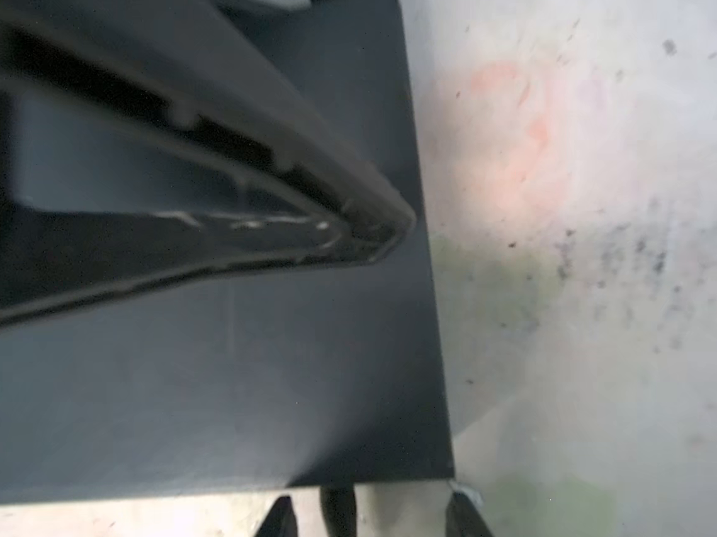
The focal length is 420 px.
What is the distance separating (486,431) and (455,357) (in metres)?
0.020

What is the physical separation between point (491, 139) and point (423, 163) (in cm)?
1.9

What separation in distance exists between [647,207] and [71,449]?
5.96 inches

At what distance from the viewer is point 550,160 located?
11.3 centimetres

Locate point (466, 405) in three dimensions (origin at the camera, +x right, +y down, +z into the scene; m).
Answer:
(0.029, 0.034, 0.112)

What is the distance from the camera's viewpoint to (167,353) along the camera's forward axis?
98 mm

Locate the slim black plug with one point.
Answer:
(340, 531)

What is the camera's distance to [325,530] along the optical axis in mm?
116

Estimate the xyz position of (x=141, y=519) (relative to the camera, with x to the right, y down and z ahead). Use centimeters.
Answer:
(-6.5, 7.0, 12.7)

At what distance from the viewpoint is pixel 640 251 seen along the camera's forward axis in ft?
0.354

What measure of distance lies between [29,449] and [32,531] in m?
0.054

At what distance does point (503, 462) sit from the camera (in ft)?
0.361

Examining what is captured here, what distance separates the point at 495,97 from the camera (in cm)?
11.6

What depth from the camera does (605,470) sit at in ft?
0.348

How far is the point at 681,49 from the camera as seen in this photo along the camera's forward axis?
0.357 ft
